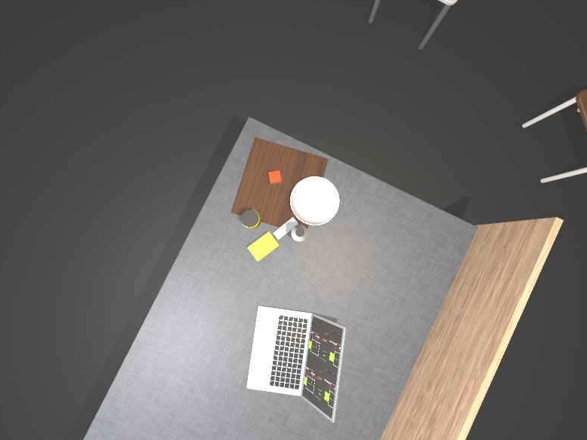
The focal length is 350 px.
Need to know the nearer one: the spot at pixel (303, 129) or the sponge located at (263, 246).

The sponge located at (263, 246)

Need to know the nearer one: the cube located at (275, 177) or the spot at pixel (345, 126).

The cube located at (275, 177)

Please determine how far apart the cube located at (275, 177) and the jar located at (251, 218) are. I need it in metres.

0.19m

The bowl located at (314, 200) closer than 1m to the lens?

No

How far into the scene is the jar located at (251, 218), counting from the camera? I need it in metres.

1.25m

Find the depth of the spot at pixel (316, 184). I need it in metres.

1.35m

